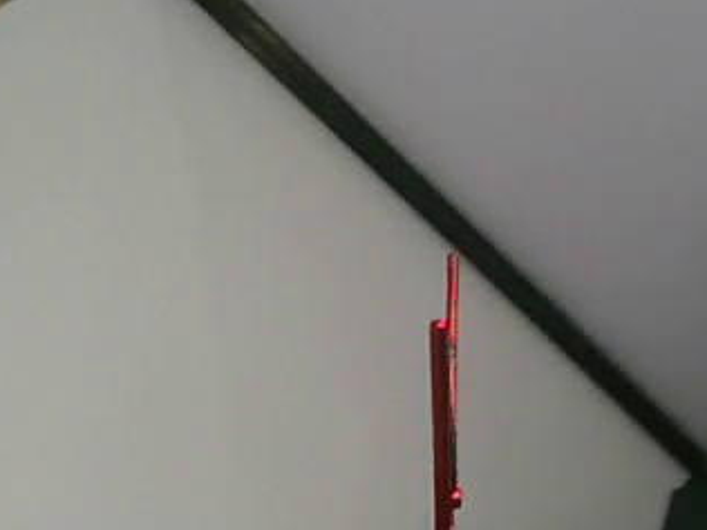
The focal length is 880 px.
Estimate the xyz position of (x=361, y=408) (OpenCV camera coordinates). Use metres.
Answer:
(0.010, 0.147, 0.900)

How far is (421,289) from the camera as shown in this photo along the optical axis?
1012 millimetres

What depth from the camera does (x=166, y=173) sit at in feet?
2.92

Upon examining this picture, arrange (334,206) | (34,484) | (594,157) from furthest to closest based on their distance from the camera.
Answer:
(334,206) → (594,157) → (34,484)

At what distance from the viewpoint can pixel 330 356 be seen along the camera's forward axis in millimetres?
906

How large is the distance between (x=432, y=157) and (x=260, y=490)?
0.43 m

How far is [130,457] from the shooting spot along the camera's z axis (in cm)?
75.5

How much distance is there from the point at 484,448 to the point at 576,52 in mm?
434

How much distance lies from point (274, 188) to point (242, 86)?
0.12 meters

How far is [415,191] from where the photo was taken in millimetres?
1035

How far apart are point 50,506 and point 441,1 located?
0.59 metres

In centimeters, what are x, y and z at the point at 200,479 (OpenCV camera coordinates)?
(-13.2, 18.8, 77.8)

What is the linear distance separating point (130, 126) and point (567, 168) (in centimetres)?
45.0

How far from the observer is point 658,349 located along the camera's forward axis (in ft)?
3.44

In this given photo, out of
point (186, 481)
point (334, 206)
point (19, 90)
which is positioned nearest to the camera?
point (186, 481)

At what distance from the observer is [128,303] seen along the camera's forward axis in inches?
31.99

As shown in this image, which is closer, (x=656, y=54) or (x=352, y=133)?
(x=656, y=54)

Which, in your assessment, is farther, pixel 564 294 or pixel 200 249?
pixel 564 294

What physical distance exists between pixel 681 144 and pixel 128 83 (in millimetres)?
553

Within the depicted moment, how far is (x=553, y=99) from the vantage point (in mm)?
893

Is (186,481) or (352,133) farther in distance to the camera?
(352,133)

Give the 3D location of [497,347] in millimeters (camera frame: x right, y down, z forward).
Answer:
(173, 99, 1035)

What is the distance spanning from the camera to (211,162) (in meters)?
0.93
